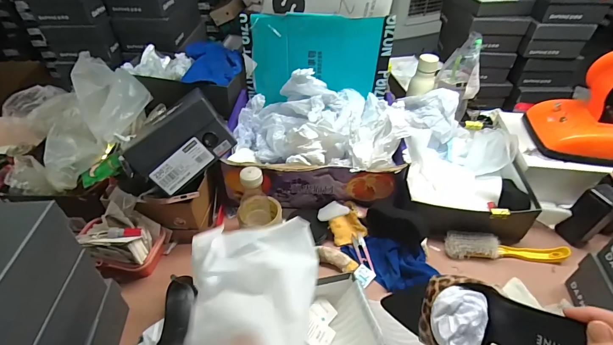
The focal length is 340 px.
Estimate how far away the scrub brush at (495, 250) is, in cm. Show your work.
Edges: (443, 244), (571, 250)
Physical span parallel to the image plane ≈ 26.2 cm
Span in the image = √((571 − 443)² + (250 − 244)²) = 128 px
Distance from the camera = focal length × physical span ÷ span in the image = 340 × 26.2 ÷ 128 = 69.6 cm
